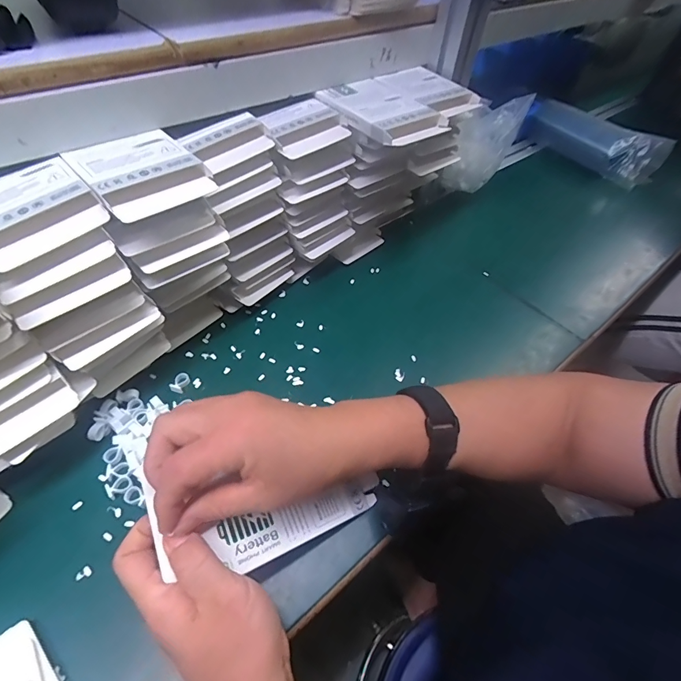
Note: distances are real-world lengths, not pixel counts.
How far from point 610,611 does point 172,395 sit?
0.35m

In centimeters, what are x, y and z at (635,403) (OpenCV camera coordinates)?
(21.7, 4.6, 28.5)

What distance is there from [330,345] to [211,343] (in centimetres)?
12.6

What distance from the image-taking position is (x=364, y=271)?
493 millimetres

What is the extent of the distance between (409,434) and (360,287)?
243 millimetres

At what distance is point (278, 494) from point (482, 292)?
36.8cm

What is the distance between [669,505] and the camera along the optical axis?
24.2 cm

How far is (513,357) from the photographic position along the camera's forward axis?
1.435ft

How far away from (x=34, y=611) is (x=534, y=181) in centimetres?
94.5

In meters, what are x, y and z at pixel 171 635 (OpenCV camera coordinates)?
(-0.090, 0.158, 0.207)

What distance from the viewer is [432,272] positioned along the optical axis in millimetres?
509

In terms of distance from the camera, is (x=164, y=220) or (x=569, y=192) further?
(x=569, y=192)

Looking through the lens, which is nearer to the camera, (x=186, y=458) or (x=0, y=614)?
(x=186, y=458)

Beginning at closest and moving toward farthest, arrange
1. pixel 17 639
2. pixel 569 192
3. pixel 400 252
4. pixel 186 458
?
pixel 186 458
pixel 17 639
pixel 400 252
pixel 569 192

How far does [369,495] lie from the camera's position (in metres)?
0.32

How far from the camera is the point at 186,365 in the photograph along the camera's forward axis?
0.39 metres

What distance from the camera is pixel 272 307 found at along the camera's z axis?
0.44 meters

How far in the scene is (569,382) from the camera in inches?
12.65

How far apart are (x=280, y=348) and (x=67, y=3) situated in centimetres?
31.7

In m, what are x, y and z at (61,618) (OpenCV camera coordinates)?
(-0.188, 0.188, 0.260)

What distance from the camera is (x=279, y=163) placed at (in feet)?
1.20

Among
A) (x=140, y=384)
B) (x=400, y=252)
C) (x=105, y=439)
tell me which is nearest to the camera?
(x=105, y=439)
